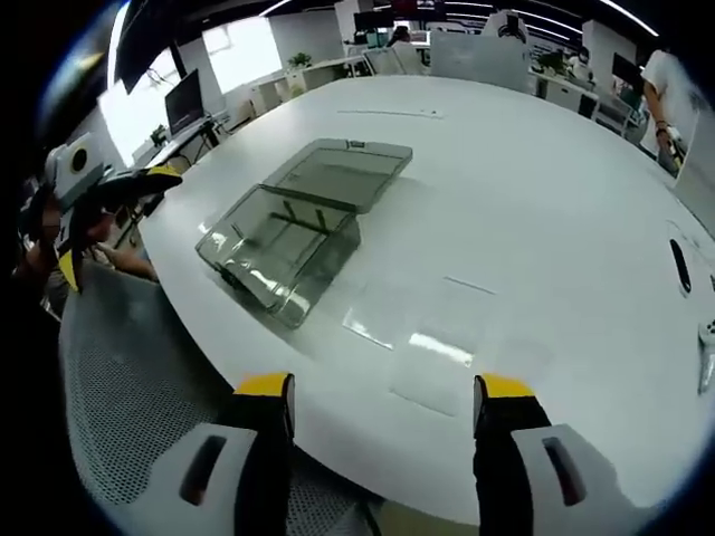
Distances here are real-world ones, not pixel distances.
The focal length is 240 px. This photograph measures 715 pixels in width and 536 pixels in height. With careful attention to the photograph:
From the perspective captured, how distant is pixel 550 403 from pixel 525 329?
0.07 metres

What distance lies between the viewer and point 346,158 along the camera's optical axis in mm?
292

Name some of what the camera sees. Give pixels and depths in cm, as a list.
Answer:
- white bench (536,223): 22.5 cm

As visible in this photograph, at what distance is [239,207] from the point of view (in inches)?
9.80

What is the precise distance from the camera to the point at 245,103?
122.70 inches

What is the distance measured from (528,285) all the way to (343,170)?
24.5 centimetres

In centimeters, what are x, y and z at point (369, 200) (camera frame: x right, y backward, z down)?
(-0.7, -21.5, -6.8)

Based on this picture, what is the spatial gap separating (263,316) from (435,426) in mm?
179

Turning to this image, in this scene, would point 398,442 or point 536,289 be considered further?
point 536,289

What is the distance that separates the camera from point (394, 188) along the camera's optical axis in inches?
11.33

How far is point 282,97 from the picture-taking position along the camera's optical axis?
10.691 feet

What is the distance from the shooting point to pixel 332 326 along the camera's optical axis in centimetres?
19.3

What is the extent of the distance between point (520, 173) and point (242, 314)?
15.93 inches

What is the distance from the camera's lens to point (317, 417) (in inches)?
5.93

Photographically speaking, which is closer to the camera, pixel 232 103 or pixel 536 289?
pixel 536 289

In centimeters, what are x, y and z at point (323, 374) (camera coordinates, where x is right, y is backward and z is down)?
(-4.2, -17.0, 8.1)

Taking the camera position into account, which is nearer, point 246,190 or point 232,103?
point 246,190

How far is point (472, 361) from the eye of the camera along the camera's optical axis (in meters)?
0.16
